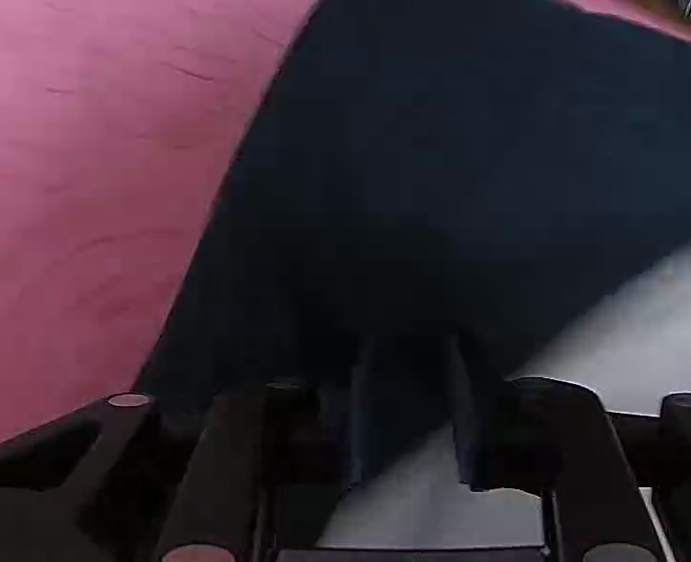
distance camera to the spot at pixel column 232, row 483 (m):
0.074
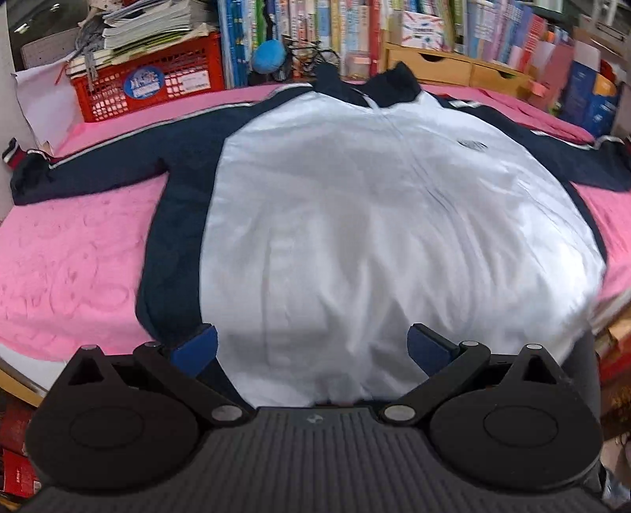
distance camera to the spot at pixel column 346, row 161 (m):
0.273
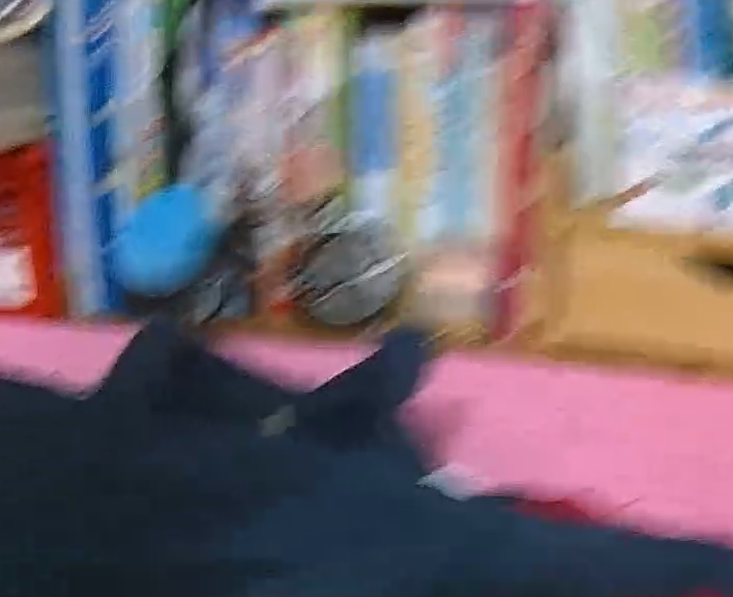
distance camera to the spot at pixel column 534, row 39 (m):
0.479
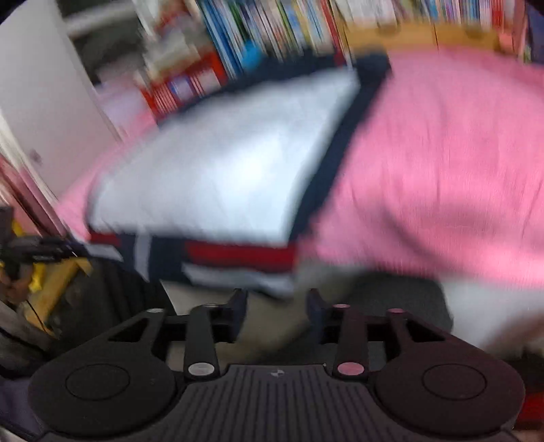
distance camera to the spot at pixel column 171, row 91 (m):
0.741
